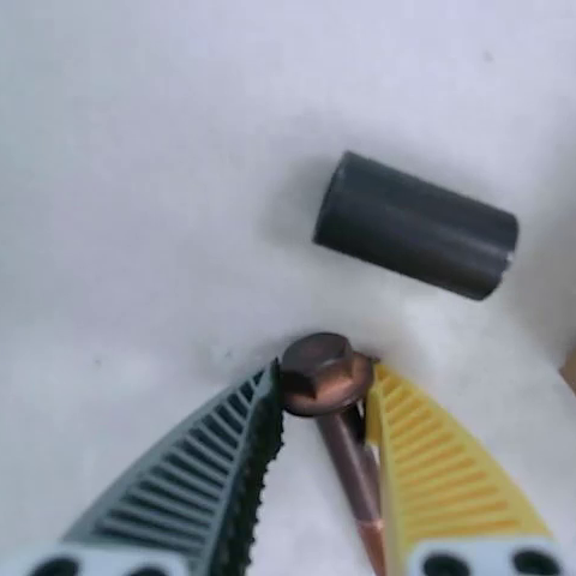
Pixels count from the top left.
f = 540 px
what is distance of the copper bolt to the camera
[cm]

11.1 cm

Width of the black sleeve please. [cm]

1.8 cm

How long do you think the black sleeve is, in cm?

3.5 cm

